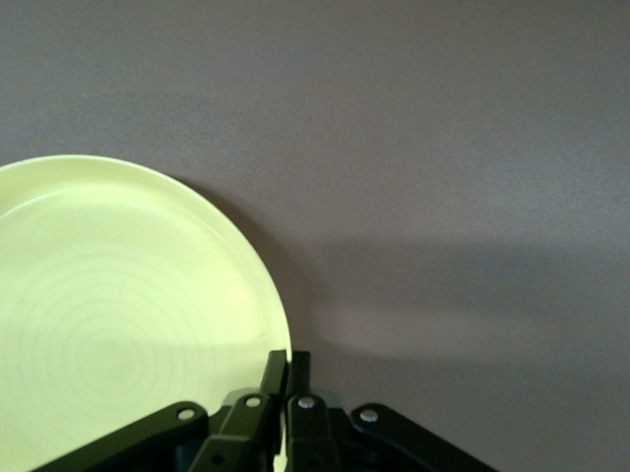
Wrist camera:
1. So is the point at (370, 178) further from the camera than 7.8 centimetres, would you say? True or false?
True.
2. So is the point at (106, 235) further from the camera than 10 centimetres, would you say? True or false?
True.
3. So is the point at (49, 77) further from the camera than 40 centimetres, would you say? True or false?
False.
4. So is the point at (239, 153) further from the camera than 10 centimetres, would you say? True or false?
True.
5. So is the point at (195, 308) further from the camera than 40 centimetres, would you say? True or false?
False.
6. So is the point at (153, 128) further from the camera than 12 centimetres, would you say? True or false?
True.
